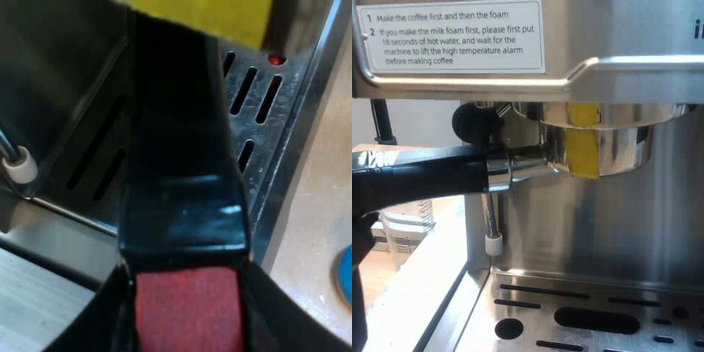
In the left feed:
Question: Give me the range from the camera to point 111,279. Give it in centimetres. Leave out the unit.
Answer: 9.9

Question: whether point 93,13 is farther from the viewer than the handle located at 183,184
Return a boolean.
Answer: true

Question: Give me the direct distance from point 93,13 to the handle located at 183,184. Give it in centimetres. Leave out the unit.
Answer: 17.7

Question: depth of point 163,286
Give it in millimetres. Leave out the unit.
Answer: 80

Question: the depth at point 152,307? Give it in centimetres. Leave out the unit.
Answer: 7.8

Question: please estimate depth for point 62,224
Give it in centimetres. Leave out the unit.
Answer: 22.4

